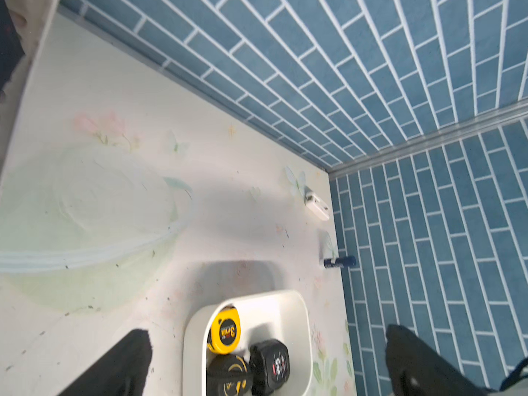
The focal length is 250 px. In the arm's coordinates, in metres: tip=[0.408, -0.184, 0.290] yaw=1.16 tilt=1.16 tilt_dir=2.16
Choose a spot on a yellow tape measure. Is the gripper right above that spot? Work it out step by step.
Yellow tape measure: at (224, 333)
Spot straight below the gripper: (58, 315)
Offset right in the image ≈ 0.205 m
Offset up in the image ≈ -0.027 m
Image right, in the arm's axes = (cos(yaw), sin(yaw)) = (cos(1.16), sin(1.16)) = (0.399, 0.917)
Image up, in the arm's axes = (-sin(yaw), cos(yaw)) = (-0.917, 0.399)
Move = offset right × image right + offset up × image up = 0.205 × (0.399, 0.917) + (-0.027) × (-0.917, 0.399) = (0.107, 0.177) m
New position = tip + move = (0.408, -0.184) + (0.107, 0.177) = (0.515, -0.007) m
Length of the move = √(0.107² + 0.177²) = 0.207 m
Lined up (within 0.02 m)? 0.207 ≥ 0.02, so no
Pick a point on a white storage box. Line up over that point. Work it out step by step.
White storage box: at (273, 312)
Spot straight below the gripper: (58, 315)
Offset right in the image ≈ 0.345 m
Offset up in the image ≈ -0.003 m
Image right, in the arm's axes = (cos(yaw), sin(yaw)) = (cos(1.16), sin(1.16)) = (0.399, 0.917)
Image up, in the arm's axes = (-sin(yaw), cos(yaw)) = (-0.917, 0.399)
Move = offset right × image right + offset up × image up = 0.345 × (0.399, 0.917) + (-0.003) × (-0.917, 0.399) = (0.140, 0.315) m
New position = tip + move = (0.408, -0.184) + (0.140, 0.315) = (0.548, 0.131) m
Length of the move = √(0.140² + 0.315²) = 0.345 m
Lined up to begin with (within 0.02 m)? 0.345 ≥ 0.02, so no
